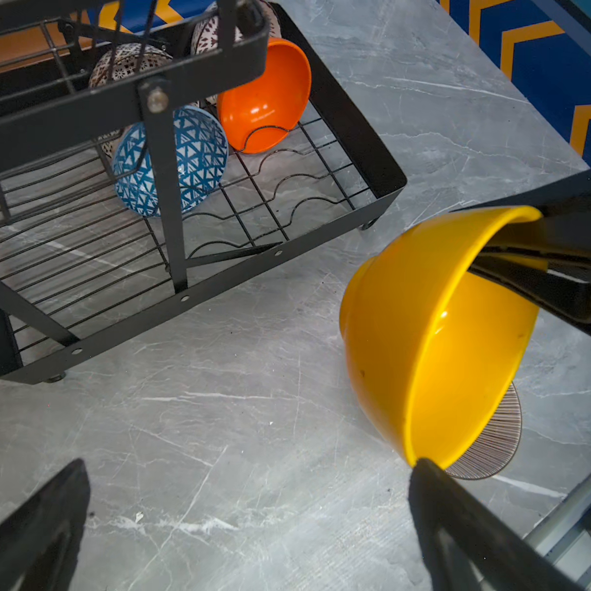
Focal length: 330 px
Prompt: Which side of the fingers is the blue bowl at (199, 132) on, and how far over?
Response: It's 0.057 metres to the left.

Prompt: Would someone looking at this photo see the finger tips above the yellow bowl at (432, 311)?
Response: No.

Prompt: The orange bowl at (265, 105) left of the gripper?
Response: no

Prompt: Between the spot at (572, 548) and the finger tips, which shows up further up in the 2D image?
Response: The finger tips are further up in the 2D image.

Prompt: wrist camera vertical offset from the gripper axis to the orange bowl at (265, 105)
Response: Jog 0.094 metres up.

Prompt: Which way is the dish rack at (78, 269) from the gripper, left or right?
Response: Left, I think.

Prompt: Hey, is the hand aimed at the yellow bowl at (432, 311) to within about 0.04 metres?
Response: no

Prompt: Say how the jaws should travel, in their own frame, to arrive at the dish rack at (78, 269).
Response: In the tool frame, the offset from the fingertips to the dish rack at (78, 269) is 0.184 metres to the left, 0.050 metres down and 0.256 metres forward.

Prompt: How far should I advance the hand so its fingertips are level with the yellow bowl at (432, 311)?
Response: Approx. 0.033 metres.

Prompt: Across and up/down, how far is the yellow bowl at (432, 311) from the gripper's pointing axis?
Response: It's 0.059 metres to the right and 0.032 metres up in the gripper's frame.

